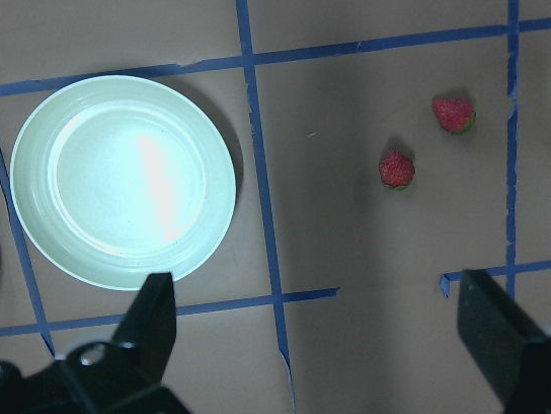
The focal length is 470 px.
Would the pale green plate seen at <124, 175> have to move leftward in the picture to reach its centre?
No
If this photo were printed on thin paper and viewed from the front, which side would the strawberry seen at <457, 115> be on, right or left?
Right
